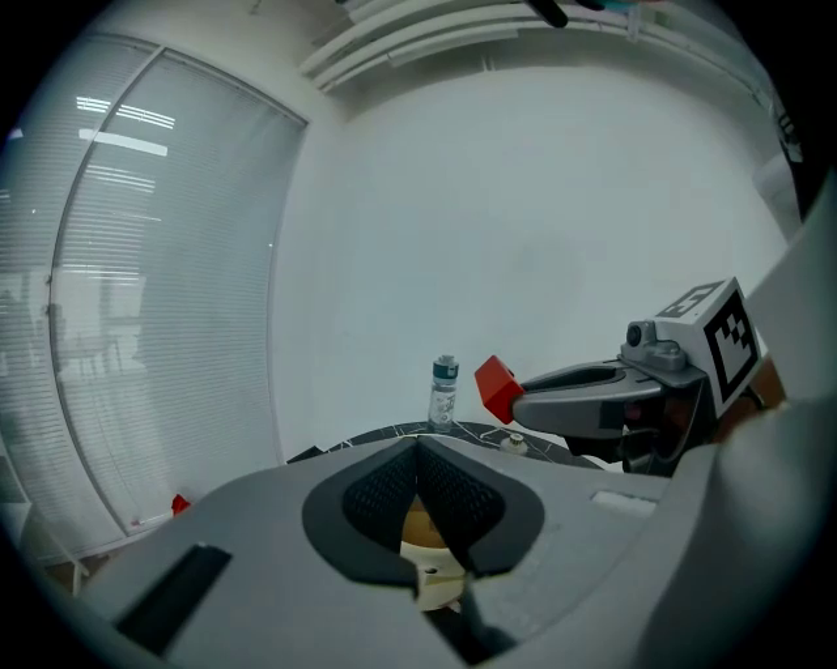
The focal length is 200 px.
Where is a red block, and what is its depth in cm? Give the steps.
Position in the image: (495, 386)
Edges: (483, 406), (513, 376)
Apparent size = sqrt((513 - 483)^2 + (406 - 376)^2) = 42 px
Physical size: about 3.0 cm
Depth = focal length * physical size / apparent size = 200 * 3.0 / 42 = 14.3 cm
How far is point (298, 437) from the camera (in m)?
1.116
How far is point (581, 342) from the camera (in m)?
0.587
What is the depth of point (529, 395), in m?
0.126
